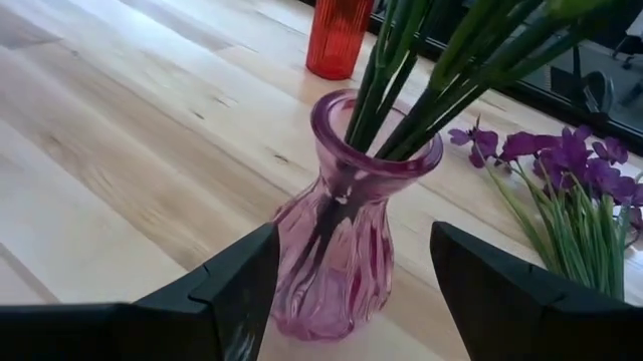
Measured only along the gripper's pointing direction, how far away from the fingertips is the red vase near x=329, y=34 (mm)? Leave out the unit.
243

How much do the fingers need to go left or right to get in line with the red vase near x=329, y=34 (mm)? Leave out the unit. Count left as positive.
+9

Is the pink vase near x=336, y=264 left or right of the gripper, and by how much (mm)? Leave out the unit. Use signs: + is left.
+7

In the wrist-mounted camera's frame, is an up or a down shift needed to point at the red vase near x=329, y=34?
up

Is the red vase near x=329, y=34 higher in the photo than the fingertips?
yes

